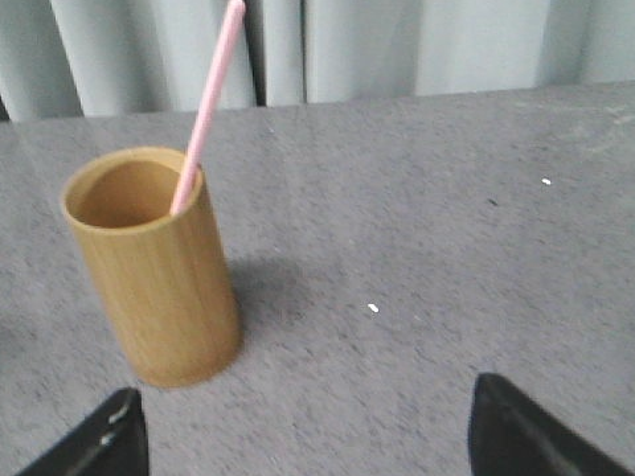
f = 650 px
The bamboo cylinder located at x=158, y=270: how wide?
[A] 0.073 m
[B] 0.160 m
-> A
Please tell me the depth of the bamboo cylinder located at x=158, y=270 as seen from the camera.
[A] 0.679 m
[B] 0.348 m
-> B
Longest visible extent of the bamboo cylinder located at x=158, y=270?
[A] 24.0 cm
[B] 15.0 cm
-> B
